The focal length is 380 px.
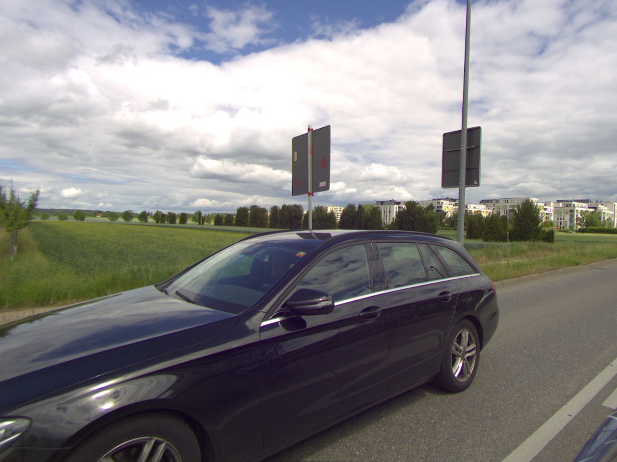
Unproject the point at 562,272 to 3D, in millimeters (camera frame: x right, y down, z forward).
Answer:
(8350, 1297, 12487)

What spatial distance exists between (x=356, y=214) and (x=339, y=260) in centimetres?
6225

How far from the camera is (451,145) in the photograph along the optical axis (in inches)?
440

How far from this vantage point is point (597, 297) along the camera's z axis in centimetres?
813

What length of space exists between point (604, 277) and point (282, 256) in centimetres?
1225

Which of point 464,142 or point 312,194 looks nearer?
point 312,194

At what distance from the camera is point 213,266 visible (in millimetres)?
3511

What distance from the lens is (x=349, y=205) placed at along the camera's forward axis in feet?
218

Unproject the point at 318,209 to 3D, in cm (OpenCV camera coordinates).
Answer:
(189, -398, 7254)

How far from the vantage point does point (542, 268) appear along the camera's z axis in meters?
11.8

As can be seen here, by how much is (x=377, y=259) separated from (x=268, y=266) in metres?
1.23

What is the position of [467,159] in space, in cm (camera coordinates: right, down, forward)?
(444, -193, 1063)

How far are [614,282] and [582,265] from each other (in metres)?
3.90

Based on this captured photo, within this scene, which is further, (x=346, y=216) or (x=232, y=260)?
(x=346, y=216)

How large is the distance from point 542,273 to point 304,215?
64.6 m

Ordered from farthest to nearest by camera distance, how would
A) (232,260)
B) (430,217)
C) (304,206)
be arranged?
1. (304,206)
2. (430,217)
3. (232,260)

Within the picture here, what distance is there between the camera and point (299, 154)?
655cm

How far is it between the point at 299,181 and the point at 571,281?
866 centimetres

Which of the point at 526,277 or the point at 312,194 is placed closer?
the point at 312,194

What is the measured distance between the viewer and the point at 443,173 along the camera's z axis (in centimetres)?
1136

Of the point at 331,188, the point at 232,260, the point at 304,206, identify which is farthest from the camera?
the point at 304,206

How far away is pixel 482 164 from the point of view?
1046cm

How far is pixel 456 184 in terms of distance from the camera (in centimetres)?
1108
